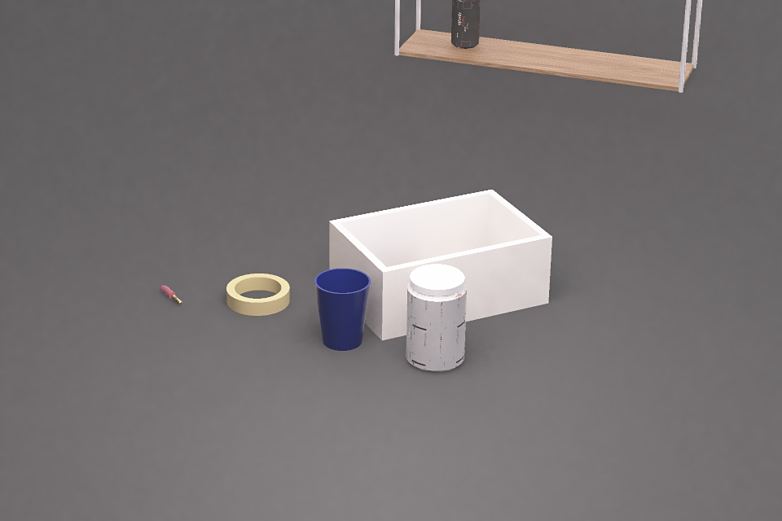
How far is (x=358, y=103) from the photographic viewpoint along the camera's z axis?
378.7cm

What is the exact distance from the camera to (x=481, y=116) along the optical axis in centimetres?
373.7

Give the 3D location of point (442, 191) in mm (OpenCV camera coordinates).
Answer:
(95, -126, 3408)

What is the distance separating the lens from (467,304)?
295.0cm

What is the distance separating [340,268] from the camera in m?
2.891

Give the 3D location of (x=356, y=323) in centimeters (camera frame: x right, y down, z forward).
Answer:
(-5.3, 9.7, 285.4)

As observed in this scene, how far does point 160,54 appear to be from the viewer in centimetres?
403.0

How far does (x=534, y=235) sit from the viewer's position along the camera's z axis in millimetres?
2996

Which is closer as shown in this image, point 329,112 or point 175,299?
point 175,299

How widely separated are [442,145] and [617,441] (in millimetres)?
1089

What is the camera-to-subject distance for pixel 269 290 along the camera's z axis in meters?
3.048

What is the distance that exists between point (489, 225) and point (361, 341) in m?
0.374

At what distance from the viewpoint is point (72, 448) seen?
2.616 m

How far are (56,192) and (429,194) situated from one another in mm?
679

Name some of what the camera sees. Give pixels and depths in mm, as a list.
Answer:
- cup [342, 307]: 2828 mm

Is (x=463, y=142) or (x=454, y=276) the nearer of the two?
(x=454, y=276)

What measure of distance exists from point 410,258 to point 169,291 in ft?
1.325

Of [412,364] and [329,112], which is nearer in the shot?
[412,364]
